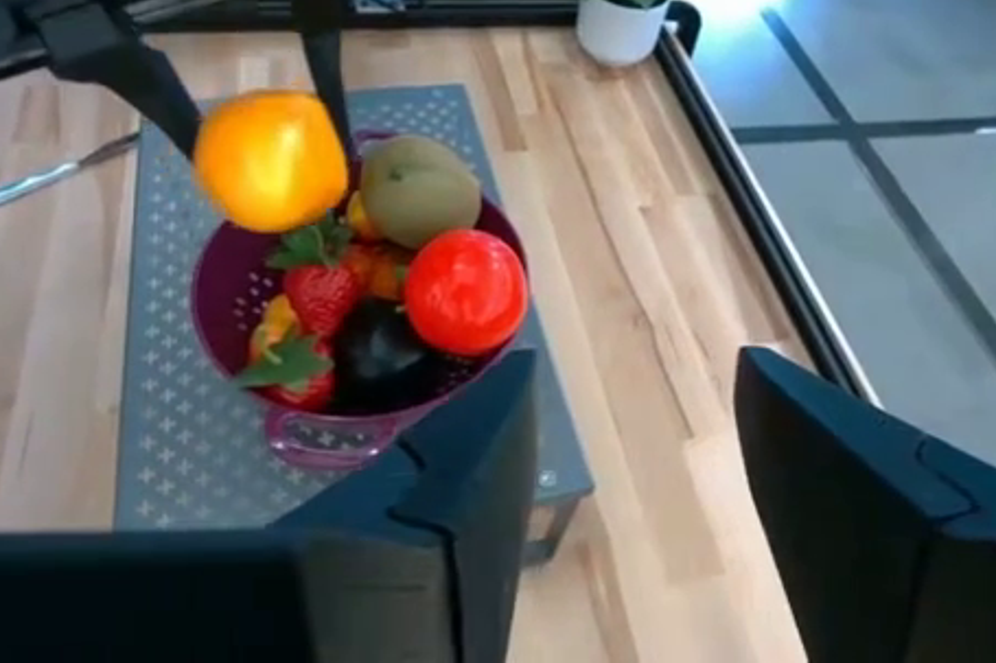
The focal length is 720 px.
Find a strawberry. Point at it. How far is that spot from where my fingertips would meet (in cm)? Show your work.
Where the fingertips would meet: pixel (655, 385), depth ≈ 10.9 cm
Strawberry: pixel (290, 375), depth ≈ 28.8 cm
Forward = object depth − fingertip depth = 28.8 − 10.9 = 17.9 cm
Right of the fingertips ≈ -13.0 cm
Down from the fingertips ≈ 2.6 cm
Straight-line distance = √(forward² + right² + down²) = √(17.9² + (-13.0)² + 2.6²) = 22.3 cm
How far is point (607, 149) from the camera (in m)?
0.722
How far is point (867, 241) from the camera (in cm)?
200.4
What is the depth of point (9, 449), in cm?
44.3
